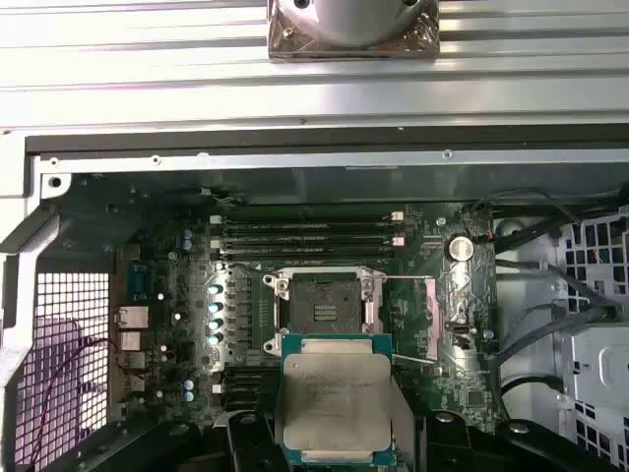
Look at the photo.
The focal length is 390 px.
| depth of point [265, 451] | 8.8 cm. |
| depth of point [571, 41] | 36.4 cm. |
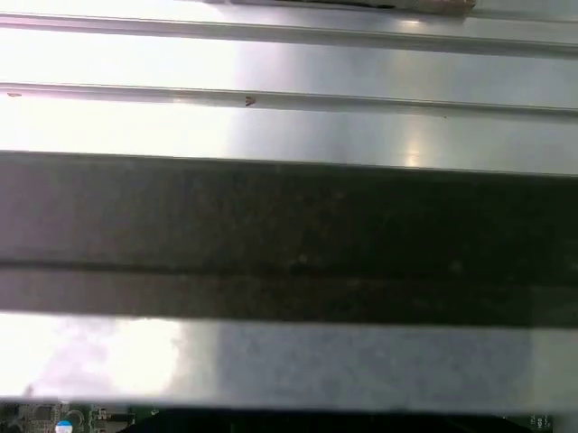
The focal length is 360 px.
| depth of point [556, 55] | 21.2 cm. |
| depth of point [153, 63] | 20.6 cm. |
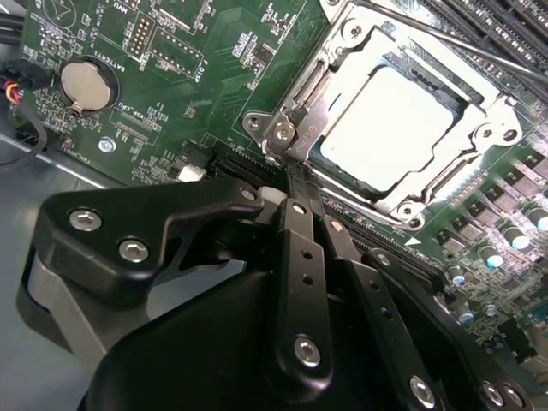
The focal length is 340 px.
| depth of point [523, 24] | 12.1 cm. |
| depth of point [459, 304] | 19.8 cm. |
